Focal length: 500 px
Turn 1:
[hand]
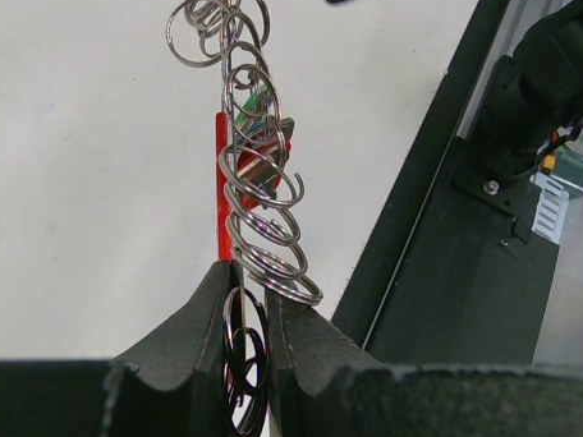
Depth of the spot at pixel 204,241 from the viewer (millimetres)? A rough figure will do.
405 mm

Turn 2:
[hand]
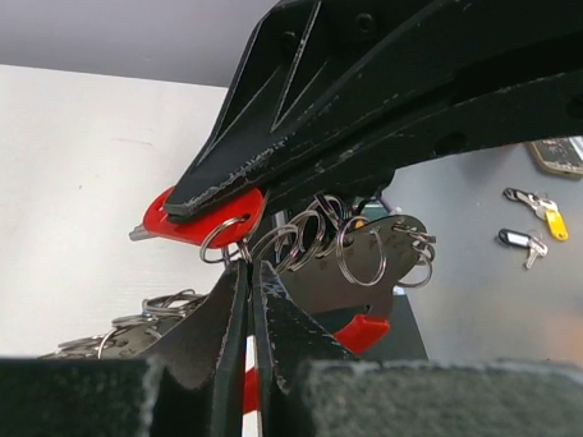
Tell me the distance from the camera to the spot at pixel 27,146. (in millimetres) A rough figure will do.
549 mm

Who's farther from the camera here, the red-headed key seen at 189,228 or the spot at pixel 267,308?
The red-headed key seen at 189,228

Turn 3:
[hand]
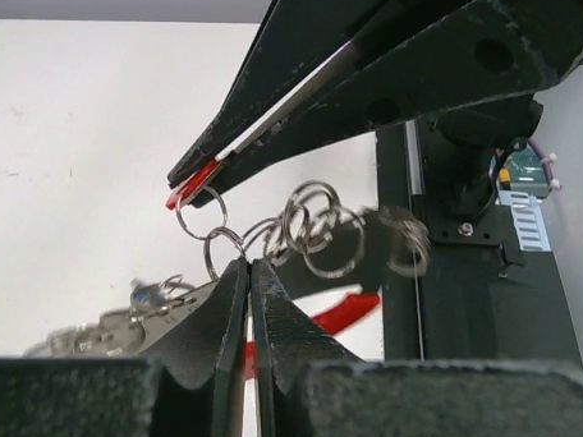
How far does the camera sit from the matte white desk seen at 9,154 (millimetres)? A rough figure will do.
563 mm

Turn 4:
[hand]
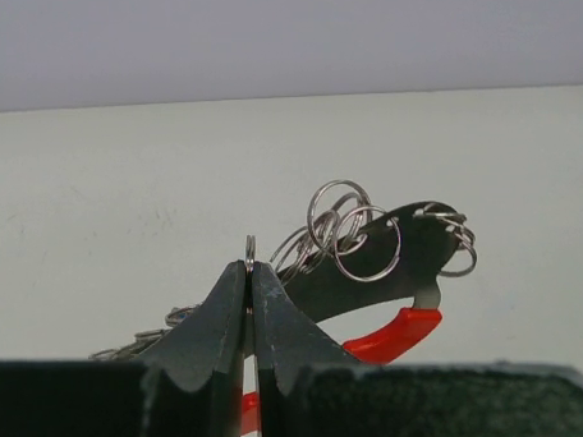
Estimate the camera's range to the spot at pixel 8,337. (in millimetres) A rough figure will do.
424 mm

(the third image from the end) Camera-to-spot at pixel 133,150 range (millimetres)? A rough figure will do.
586 mm

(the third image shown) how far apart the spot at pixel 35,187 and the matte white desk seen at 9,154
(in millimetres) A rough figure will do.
65 mm

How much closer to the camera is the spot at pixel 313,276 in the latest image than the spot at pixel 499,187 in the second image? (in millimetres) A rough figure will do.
545 mm

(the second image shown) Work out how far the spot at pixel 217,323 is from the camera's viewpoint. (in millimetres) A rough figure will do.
95 mm

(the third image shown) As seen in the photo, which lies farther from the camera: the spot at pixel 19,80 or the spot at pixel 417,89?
The spot at pixel 19,80

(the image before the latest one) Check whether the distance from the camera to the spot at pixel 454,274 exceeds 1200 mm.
No

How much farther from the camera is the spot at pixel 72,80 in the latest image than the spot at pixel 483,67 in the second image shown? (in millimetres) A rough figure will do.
511 mm

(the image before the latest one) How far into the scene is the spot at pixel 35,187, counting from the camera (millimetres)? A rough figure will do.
538 mm

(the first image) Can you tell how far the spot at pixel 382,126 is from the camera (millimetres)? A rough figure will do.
503 mm

